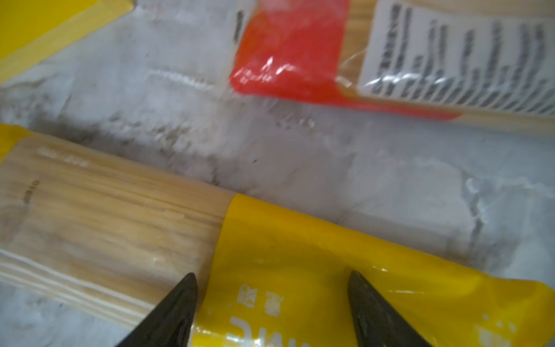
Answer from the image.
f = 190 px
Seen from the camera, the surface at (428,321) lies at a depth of 0.082 meters.
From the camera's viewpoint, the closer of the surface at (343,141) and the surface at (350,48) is the surface at (350,48).
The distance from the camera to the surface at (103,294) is 0.095 meters.
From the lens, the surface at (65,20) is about 0.116 meters away.
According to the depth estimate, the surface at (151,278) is 0.094 meters from the camera.
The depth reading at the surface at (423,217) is 0.110 meters.
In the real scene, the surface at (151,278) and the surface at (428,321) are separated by 0.125 meters, point to point.
